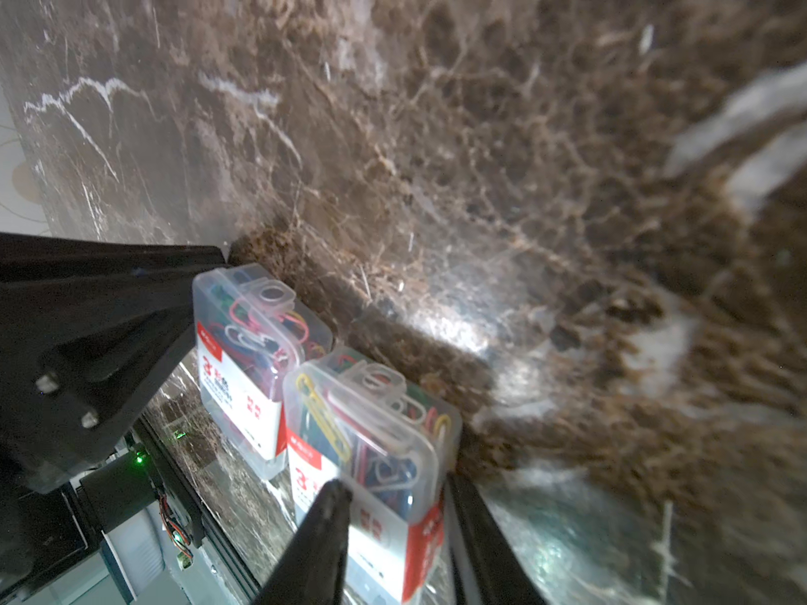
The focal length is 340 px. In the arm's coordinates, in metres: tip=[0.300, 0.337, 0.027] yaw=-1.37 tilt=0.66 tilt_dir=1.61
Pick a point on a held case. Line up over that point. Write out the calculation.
Held case: pixel (369, 435)
Spot straight below the gripper: (398, 493)
Error right in the picture ≈ -0.005 m
Error up in the picture ≈ 0.020 m
Picture right, in the arm's axes = (cos(yaw), sin(yaw)) = (cos(-1.37), sin(-1.37)) = (0.199, -0.980)
Picture up, in the arm's axes = (-sin(yaw), cos(yaw)) = (0.980, 0.199)
Move = error right * picture right + error up * picture up = -0.005 * (0.199, -0.980) + 0.020 * (0.980, 0.199) = (0.019, 0.009) m
New position = tip + move = (0.300, 0.337) + (0.019, 0.009) = (0.319, 0.346) m
Distance to move = sqrt(0.019^2 + 0.009^2) = 0.021 m
Already lined up (within 0.02 m)? 0.021 >= 0.02, so no
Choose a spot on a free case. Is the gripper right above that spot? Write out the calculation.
Free case: pixel (249, 340)
Spot straight below the gripper: (398, 493)
Error right in the picture ≈ -0.056 m
Error up in the picture ≈ 0.030 m
Picture right, in the arm's axes = (cos(yaw), sin(yaw)) = (cos(-1.37), sin(-1.37)) = (0.199, -0.980)
Picture up, in the arm's axes = (-sin(yaw), cos(yaw)) = (0.980, 0.199)
Move = error right * picture right + error up * picture up = -0.056 * (0.199, -0.980) + 0.030 * (0.980, 0.199) = (0.018, 0.061) m
New position = tip + move = (0.300, 0.337) + (0.018, 0.061) = (0.318, 0.398) m
Distance to move = sqrt(0.018^2 + 0.061^2) = 0.064 m
Lined up (within 0.02 m)? 0.064 >= 0.02, so no
